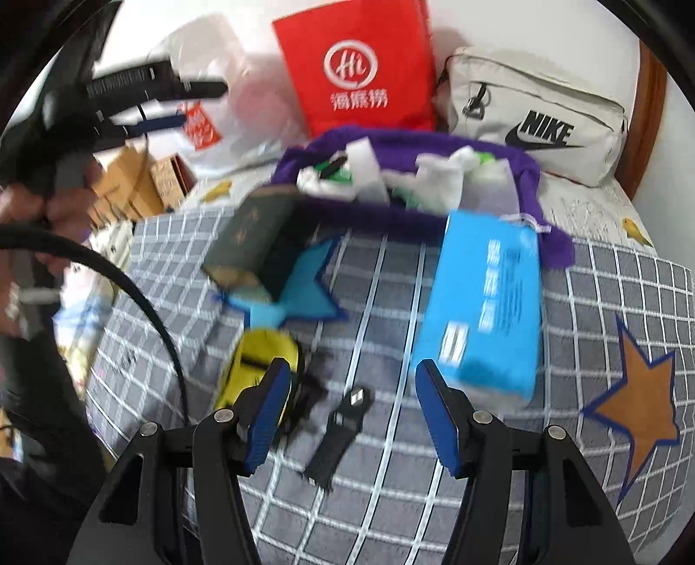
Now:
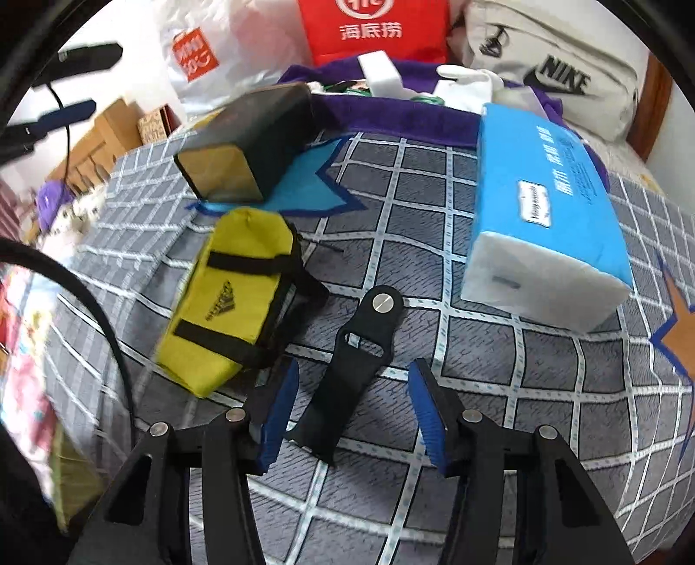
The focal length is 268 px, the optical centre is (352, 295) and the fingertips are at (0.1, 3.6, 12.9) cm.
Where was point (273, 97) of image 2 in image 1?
[272, 210]
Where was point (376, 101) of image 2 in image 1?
[359, 208]
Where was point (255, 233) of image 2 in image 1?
[272, 347]
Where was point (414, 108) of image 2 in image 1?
[391, 213]
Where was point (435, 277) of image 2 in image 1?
[394, 377]
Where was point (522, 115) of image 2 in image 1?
[482, 222]
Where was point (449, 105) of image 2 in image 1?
[422, 207]
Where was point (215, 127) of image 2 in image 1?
[229, 242]
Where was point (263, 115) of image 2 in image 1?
[266, 236]
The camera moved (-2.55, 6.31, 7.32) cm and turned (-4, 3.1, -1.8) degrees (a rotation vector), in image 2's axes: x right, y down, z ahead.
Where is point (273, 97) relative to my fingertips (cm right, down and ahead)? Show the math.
Same point in image 1: (272, 210)
Lens distortion: too large to triangulate
Depth by eye ≈ 17.9 cm
Right of the camera ≈ -7.0 cm
Down from the camera ≈ -17.3 cm
From the fingertips = (right, down, depth) − fingertips = (-7.0, -17.3, 17.9) − (0.1, 3.6, 12.9) = (-7.1, -20.9, 5.0) cm
Would closing now pinch that exact spot? no
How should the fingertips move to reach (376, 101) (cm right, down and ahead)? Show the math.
Same point in image 1: (359, 208)
Lens distortion: too large to triangulate
Depth by eye ≈ 19.7 cm
Right of the camera ≈ 2.2 cm
Down from the camera ≈ -17.7 cm
From the fingertips = (right, down, depth) − fingertips = (2.2, -17.7, 19.7) − (0.1, 3.6, 12.9) = (2.1, -21.3, 6.8) cm
Would closing now pinch that exact spot? no
